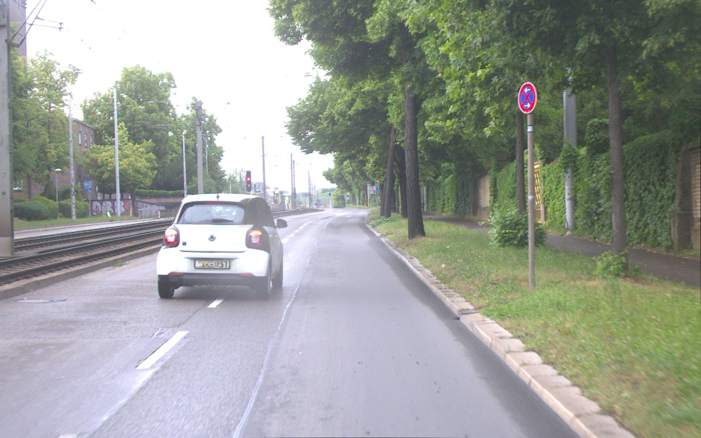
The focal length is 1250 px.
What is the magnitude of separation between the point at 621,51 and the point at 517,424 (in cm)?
992

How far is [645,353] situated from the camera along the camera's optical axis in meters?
9.82

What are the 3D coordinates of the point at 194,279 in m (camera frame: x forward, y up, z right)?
(17.16, -0.88, -2.11)

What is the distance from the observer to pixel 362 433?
818 cm

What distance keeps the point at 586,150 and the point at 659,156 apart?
8834mm

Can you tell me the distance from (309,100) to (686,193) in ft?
138

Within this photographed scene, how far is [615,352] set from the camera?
10.3m

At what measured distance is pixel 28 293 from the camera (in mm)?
18966

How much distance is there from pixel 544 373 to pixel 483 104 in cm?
2012

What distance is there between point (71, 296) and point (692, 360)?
11.9 meters

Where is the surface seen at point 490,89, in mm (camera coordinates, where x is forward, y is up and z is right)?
(25740, 2553, 2929)

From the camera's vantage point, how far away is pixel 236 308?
16.9m

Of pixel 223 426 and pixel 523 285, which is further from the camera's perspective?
pixel 523 285

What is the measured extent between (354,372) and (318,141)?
56692 millimetres

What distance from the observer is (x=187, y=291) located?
17.2 metres

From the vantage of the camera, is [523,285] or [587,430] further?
[523,285]

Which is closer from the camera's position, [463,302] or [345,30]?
[463,302]

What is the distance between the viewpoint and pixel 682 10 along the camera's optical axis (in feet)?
51.2

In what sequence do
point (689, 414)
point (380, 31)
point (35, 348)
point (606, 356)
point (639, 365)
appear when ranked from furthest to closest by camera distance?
point (380, 31) > point (35, 348) > point (606, 356) > point (639, 365) > point (689, 414)

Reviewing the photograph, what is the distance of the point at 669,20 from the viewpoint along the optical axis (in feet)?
55.3

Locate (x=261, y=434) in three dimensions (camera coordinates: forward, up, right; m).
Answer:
(7.97, -1.40, -0.55)

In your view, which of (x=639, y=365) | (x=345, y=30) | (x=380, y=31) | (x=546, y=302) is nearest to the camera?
(x=639, y=365)

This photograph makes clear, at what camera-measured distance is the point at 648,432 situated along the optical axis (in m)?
7.39
